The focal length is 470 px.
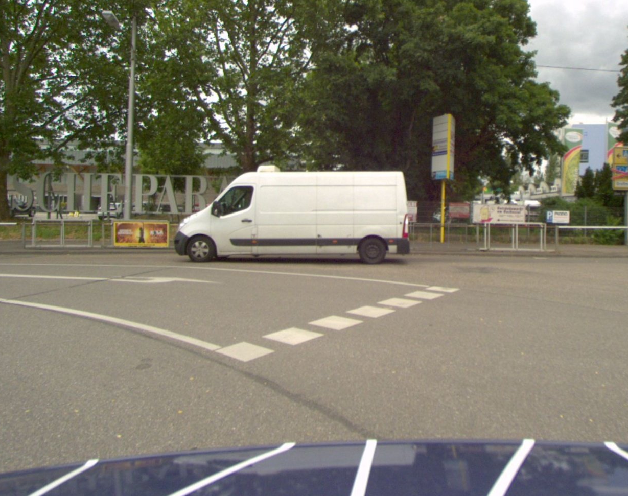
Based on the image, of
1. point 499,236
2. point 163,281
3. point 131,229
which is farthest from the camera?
point 499,236

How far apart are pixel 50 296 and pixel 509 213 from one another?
16211 mm

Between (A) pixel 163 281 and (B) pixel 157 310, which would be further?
(A) pixel 163 281

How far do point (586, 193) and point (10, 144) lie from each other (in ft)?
88.7

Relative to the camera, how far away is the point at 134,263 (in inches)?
547

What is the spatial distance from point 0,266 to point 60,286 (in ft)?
16.6

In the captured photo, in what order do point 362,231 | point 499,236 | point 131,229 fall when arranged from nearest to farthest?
point 362,231 < point 131,229 < point 499,236

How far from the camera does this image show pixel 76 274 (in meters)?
11.3

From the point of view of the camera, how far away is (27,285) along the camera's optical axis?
9729mm

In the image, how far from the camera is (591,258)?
546 inches

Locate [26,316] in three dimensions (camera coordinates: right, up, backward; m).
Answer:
(-3.92, -0.92, -7.16)

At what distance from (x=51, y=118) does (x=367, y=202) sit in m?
17.3

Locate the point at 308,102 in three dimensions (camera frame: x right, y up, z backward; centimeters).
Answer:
(-10, 509, -1599)

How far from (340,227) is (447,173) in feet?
25.1

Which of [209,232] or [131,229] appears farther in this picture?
[131,229]

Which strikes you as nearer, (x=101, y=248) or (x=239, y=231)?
(x=239, y=231)

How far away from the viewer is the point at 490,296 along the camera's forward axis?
794cm

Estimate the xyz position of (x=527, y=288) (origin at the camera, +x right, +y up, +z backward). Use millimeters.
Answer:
(4142, -776, -8605)

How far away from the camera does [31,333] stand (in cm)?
637

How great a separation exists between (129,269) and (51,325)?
17.8ft

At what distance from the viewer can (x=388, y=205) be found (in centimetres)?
1161

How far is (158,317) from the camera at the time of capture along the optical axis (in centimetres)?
697

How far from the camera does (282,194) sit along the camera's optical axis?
11.9 m
